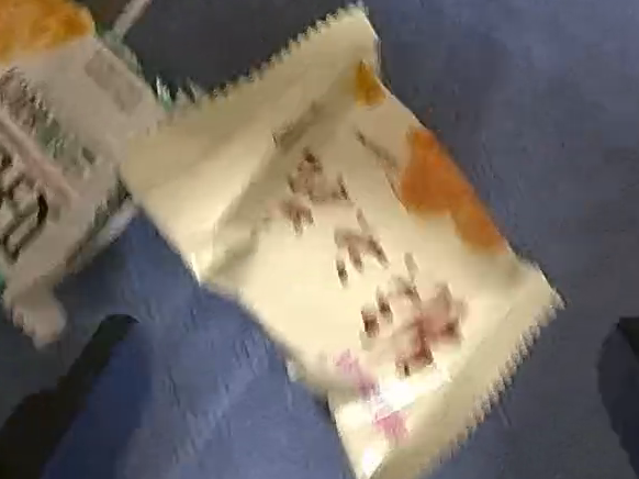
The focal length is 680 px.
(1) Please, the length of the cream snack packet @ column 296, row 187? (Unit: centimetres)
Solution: 8.5 cm
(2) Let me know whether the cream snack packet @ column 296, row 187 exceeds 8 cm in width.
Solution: No
